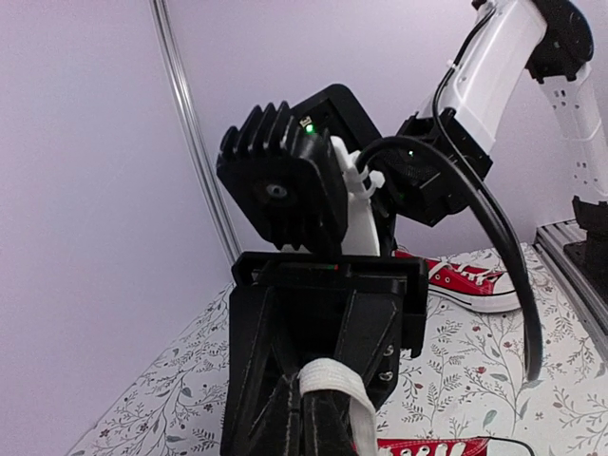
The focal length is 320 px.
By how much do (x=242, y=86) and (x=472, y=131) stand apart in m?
0.59

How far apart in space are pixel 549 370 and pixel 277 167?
39.0 cm

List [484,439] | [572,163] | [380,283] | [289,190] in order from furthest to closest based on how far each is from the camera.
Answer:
[572,163] → [484,439] → [380,283] → [289,190]

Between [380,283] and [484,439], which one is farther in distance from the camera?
[484,439]

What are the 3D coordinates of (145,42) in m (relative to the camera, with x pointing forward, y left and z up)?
(0.620, 0.365, 0.426)

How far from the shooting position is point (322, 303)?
0.14 meters

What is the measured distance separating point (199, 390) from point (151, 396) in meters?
0.09

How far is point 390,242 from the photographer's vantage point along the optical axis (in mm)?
209

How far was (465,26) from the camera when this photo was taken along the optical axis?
0.51 meters

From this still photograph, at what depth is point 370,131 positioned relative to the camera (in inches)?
8.47

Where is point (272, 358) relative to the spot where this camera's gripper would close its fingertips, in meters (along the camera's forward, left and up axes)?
(0.050, 0.014, -0.012)

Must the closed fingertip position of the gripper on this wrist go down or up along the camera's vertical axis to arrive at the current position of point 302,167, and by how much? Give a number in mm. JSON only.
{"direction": "up", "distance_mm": 69}

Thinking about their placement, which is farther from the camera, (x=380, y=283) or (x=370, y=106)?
(x=370, y=106)

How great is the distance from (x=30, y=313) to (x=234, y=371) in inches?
16.74

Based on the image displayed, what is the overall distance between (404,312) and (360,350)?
0.149 feet

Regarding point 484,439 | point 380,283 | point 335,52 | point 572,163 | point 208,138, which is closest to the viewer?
point 380,283

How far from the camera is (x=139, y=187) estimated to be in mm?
584

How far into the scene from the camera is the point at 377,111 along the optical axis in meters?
0.62

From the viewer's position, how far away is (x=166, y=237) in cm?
63.6

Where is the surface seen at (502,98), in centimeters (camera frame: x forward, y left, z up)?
(22.8, -17.3, 10.8)

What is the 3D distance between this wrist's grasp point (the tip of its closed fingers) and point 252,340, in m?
0.04

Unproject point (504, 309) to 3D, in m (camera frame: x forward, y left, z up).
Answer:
(0.380, -0.284, -0.119)

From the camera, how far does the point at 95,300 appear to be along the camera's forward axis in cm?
45.2

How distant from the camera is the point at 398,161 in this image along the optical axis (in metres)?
0.20

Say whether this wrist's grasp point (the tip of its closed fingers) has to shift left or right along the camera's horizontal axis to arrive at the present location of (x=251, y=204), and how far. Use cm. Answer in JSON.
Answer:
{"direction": "left", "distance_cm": 1.9}

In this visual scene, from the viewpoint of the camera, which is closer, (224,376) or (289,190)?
(289,190)

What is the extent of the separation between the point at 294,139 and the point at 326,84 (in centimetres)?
59.9
